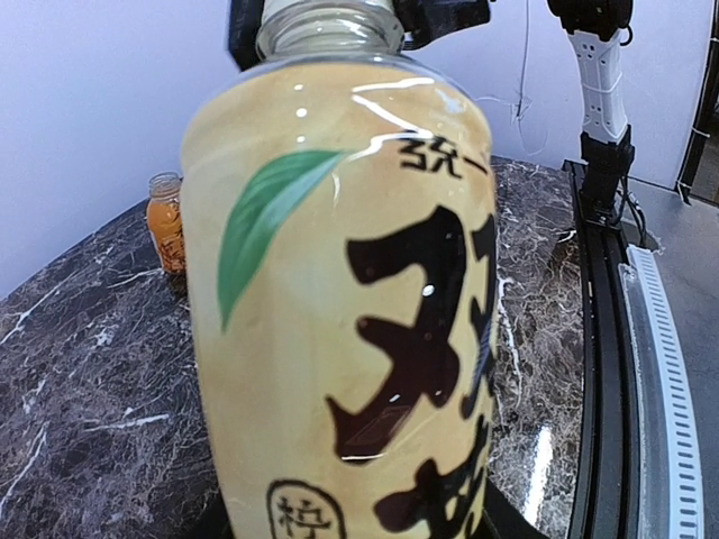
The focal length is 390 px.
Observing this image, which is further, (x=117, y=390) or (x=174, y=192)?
(x=174, y=192)

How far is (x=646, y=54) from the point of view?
541 millimetres

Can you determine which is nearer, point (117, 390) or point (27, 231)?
point (117, 390)

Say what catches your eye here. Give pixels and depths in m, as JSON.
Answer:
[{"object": "orange bottle", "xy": [164, 219], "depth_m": 0.395}, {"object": "label", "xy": [348, 314], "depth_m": 0.044}]

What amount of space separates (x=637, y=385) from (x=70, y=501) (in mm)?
499

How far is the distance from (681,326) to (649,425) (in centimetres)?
17.0

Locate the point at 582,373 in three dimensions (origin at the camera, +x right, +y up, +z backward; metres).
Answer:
(0.215, -0.095, -0.304)

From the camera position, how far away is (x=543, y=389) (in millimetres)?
296

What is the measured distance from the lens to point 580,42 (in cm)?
35.3

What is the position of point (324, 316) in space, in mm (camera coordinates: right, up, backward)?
(-3, -5, -43)

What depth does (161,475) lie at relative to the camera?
0.239 m

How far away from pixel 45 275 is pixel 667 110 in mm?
1193

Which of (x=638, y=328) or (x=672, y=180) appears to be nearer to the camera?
(x=638, y=328)

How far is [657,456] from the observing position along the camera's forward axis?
22.1 cm

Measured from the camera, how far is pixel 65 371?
0.313 meters

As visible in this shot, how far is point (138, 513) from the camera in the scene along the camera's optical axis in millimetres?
212

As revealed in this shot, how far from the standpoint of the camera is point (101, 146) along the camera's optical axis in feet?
1.780

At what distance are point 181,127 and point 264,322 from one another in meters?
0.793
